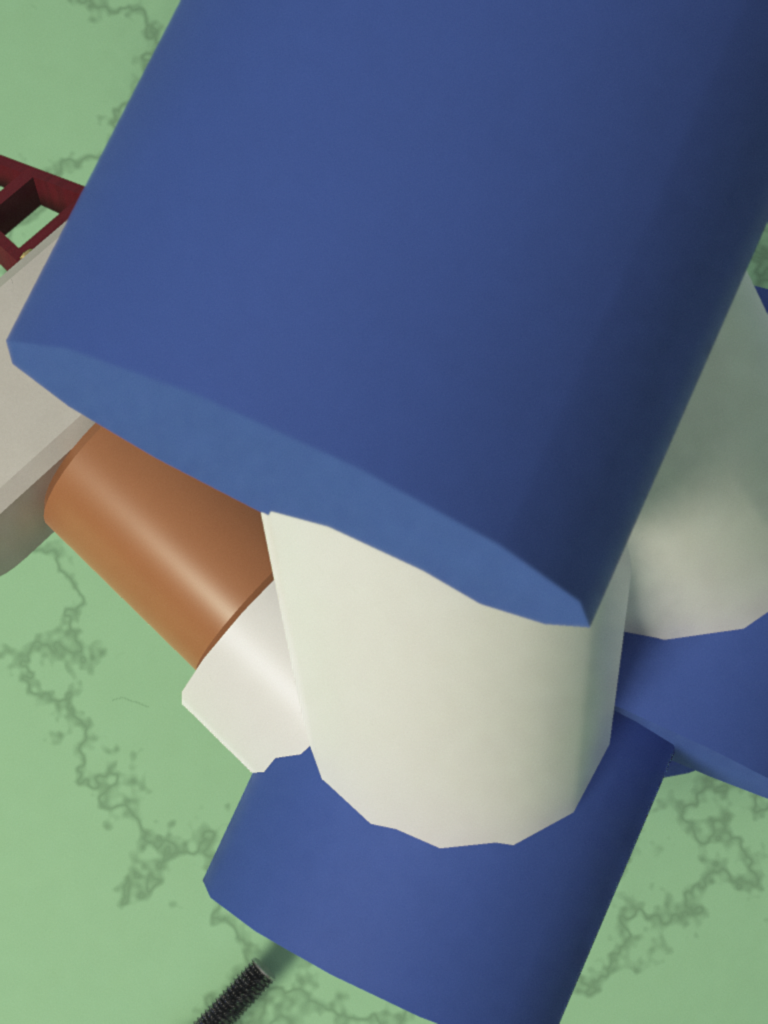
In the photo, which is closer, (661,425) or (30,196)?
(661,425)

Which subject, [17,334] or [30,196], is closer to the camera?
[17,334]

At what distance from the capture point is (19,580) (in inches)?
22.73

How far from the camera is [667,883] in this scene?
1.833 ft

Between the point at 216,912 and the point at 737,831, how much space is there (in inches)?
7.95

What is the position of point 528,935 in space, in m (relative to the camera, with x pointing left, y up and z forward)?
(-0.036, -0.105, 0.362)

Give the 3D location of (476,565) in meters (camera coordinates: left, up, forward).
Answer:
(-0.014, -0.008, 0.228)

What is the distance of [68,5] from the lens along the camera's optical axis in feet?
2.016

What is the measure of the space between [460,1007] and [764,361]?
17.3cm

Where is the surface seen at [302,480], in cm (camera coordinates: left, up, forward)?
(1.2, 0.5, 22.4)

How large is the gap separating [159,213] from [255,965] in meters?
0.396

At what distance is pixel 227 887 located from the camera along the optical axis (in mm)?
379

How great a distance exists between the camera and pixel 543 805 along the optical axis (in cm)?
35.2

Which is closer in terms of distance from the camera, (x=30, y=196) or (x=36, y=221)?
(x=30, y=196)

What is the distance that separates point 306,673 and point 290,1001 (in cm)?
27.0

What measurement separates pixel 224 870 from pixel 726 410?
18.8 centimetres

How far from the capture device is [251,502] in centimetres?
28.4

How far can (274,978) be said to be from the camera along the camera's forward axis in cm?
54.2

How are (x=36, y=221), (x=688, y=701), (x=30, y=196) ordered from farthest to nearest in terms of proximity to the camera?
(x=36, y=221)
(x=30, y=196)
(x=688, y=701)

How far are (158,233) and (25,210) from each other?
0.264m

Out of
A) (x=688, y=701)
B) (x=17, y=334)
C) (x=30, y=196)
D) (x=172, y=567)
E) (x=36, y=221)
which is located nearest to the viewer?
(x=17, y=334)

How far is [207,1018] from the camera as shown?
53.8cm

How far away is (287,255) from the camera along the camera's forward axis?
0.638 feet
